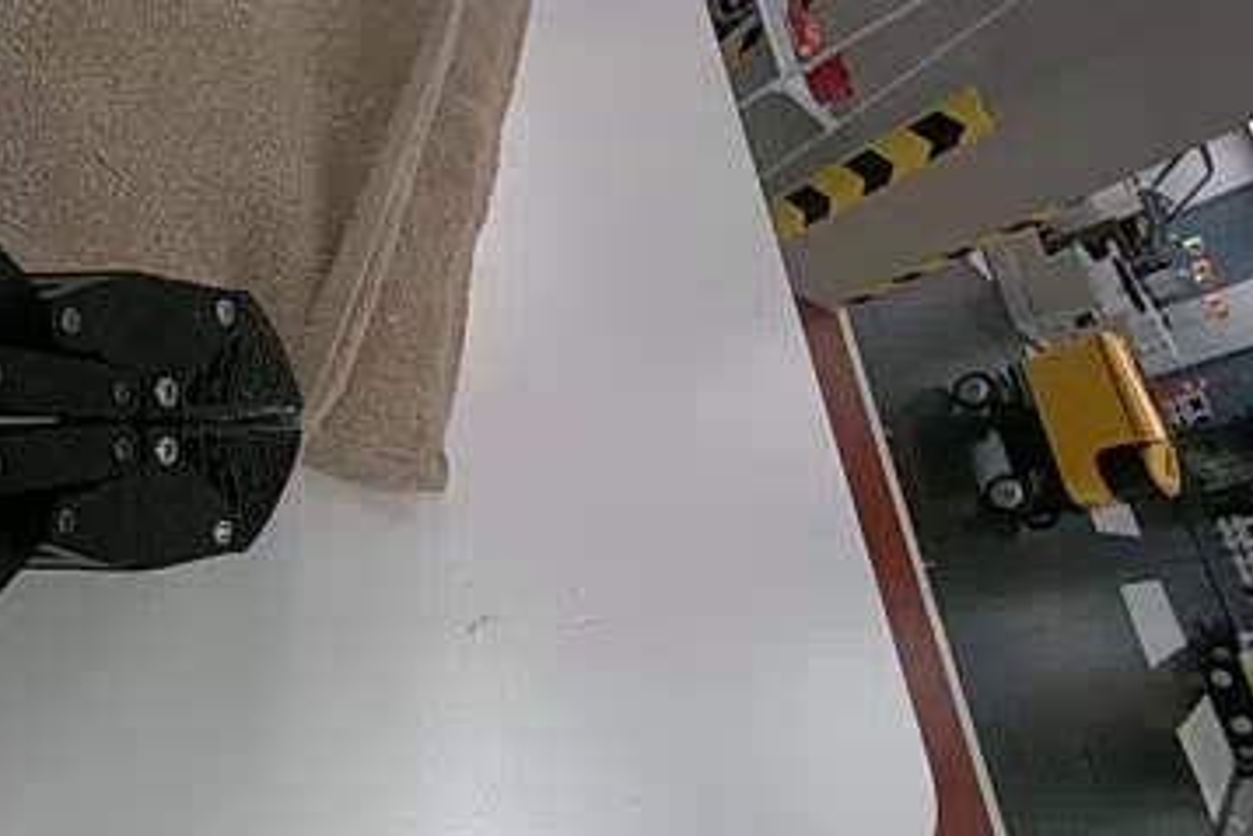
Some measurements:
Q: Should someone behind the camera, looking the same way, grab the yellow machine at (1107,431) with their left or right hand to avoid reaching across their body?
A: Right
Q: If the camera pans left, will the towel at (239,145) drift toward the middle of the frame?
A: Yes
